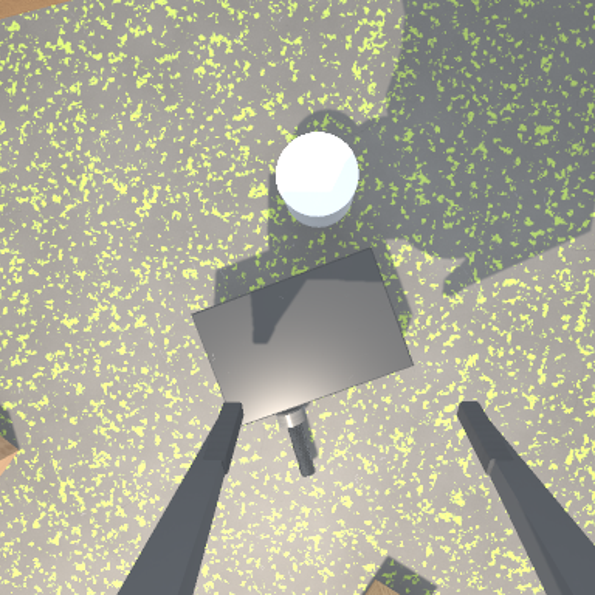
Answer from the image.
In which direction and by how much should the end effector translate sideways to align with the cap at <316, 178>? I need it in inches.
left by 0.5 in
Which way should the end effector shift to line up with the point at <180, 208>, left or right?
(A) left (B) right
(A) left
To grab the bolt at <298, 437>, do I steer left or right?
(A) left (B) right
(A) left
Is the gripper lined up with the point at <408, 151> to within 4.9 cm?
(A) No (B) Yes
(A) No
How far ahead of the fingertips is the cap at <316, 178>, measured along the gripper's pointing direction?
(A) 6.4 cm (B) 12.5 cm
(A) 6.4 cm
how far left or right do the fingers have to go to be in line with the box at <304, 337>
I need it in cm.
left by 1.7 cm
